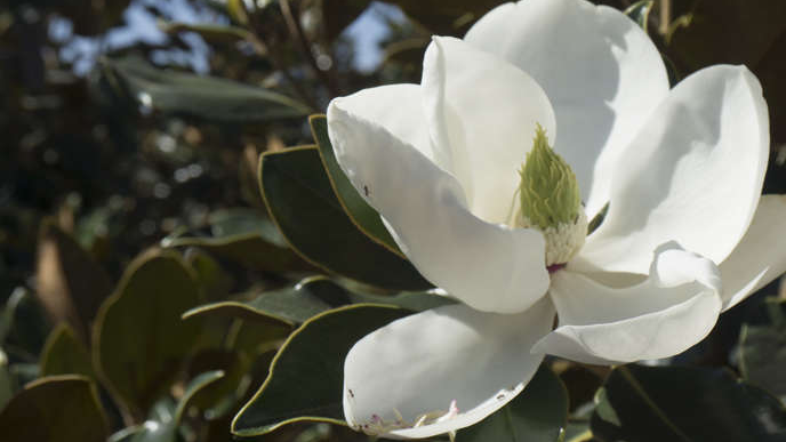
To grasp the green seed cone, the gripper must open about 2.2 centimetres.
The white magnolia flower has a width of 18.3 centimetres.
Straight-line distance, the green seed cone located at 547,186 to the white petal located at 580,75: 5.1 centimetres.
